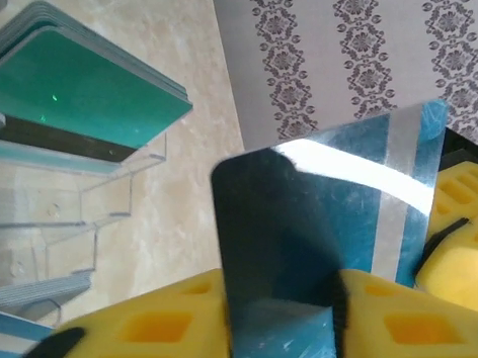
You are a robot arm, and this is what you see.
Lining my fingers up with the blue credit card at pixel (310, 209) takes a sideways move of 4 mm right.
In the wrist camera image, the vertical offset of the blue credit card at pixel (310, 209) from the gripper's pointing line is 28 mm up.
